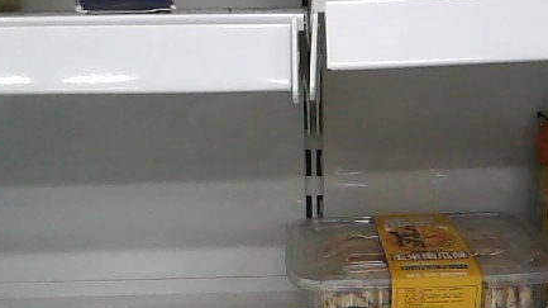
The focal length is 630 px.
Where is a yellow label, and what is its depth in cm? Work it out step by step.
Position in the image: (435, 273)
Endpoints: (393, 290), (481, 279)
Size in pixels = √((481 − 393)² + (290 − 279)²) = 89 px
Actual size ≈ 7.1 cm
Depth = focal length × actual size ÷ size in pixels = 630 × 7.1 ÷ 89 = 50.3 cm
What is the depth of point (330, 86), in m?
0.614
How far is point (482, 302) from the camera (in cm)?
52.0
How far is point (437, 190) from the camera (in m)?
0.652
